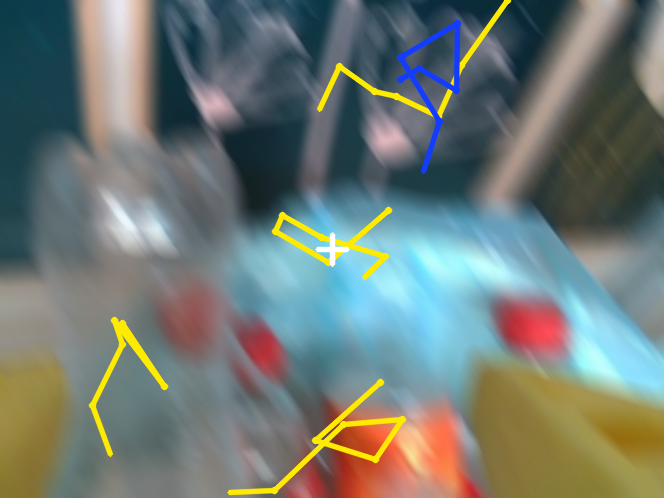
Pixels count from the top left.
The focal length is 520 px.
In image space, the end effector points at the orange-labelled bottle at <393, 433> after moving down.
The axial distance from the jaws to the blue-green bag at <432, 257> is 0.150 m.
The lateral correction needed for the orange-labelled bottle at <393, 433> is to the right.
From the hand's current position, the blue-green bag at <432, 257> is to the right.
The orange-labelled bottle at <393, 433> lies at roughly 0.211 m from the camera.
